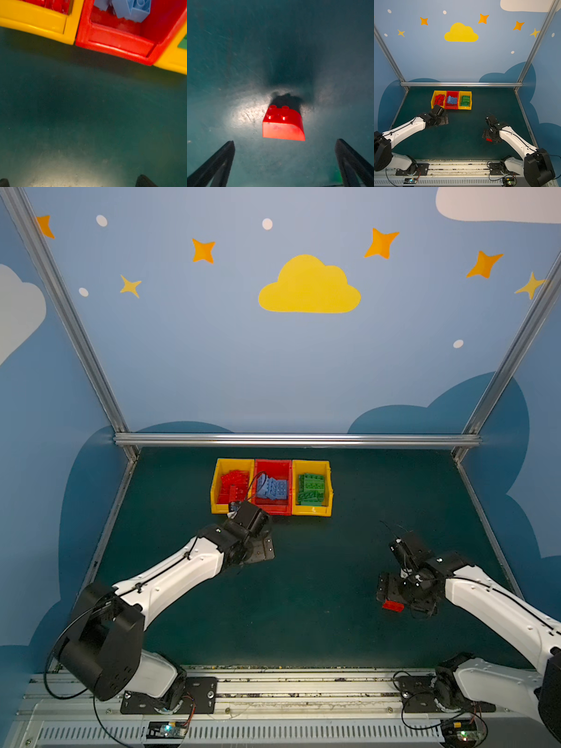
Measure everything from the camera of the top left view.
The spot at pixel (x=142, y=76) vs the containers at (x=116, y=41): is the first one nearer the camera?
Answer: Nope.
Which of the spot at pixel (x=113, y=52) or the spot at pixel (x=145, y=129) is the shorter distance from the camera?
Answer: spot at pixel (x=113, y=52)
Which one is farther, camera-wise: the spot at pixel (x=158, y=178) or the spot at pixel (x=78, y=124)?
Answer: spot at pixel (x=158, y=178)
What's the depth to the spot at pixel (x=160, y=20), in cm? Digits only.
Answer: 19.8
How far do you reckon the spot at pixel (x=113, y=52) is from the containers at (x=116, y=41), in cm? Digits only.
Answer: 1.3
What depth does the camera see the spot at pixel (x=177, y=174) at, in cm? Digits only.
Answer: 23.6
How far is the spot at pixel (x=142, y=76) located from the spot at pixel (x=160, y=20), in cm? Digits only.
Answer: 7.6
